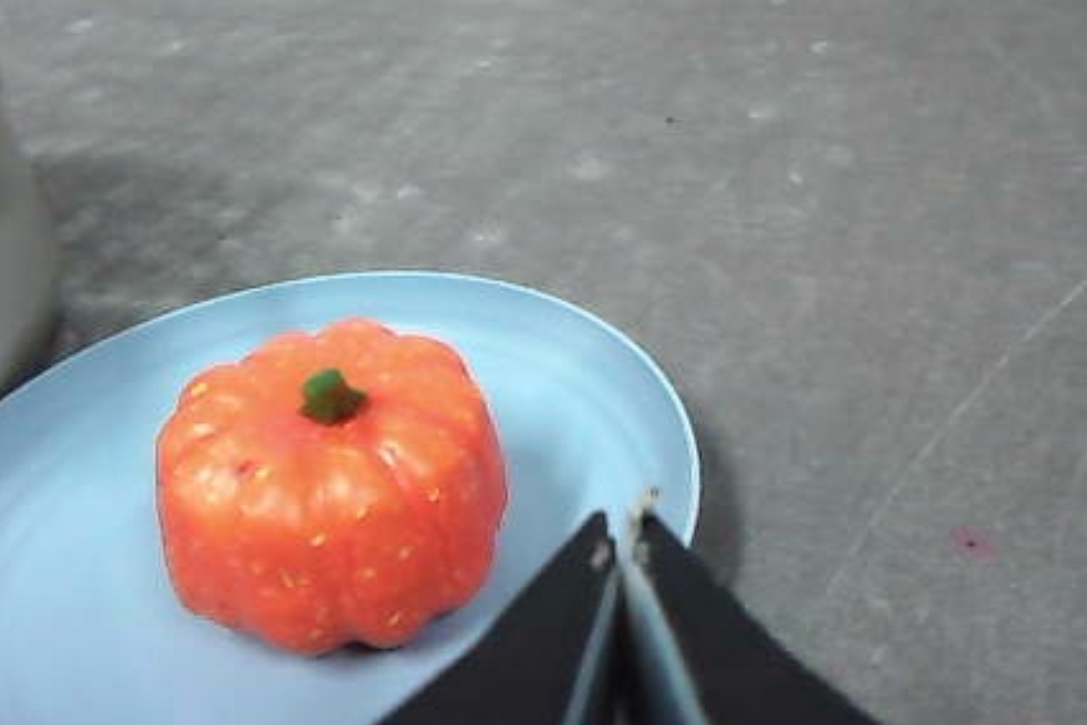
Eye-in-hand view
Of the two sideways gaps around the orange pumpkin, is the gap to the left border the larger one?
No.
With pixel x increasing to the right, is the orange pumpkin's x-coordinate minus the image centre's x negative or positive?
Negative.
